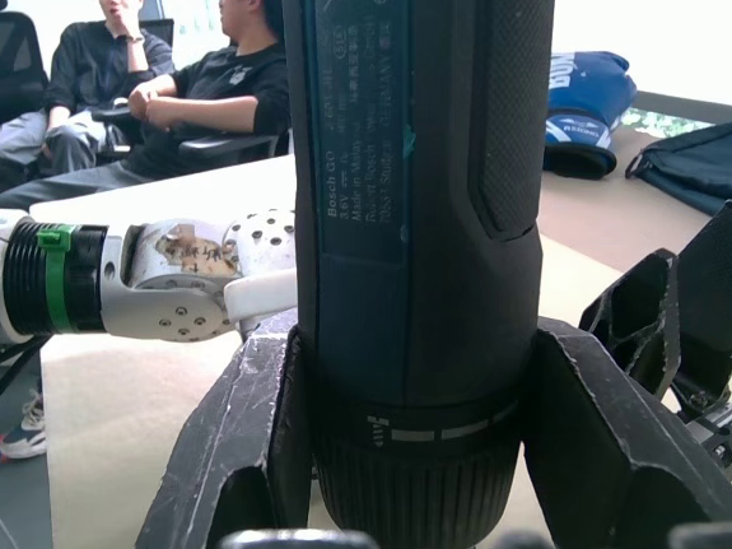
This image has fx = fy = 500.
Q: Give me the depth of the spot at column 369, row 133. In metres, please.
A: 0.062 metres.
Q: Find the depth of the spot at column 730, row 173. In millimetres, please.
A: 476 millimetres.
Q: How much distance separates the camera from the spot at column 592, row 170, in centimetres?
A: 56.4 centimetres.
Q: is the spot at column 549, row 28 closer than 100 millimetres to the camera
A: Yes.
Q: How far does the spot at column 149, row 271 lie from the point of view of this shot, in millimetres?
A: 243 millimetres.
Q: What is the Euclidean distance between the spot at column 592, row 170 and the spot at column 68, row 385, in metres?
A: 0.543 metres.
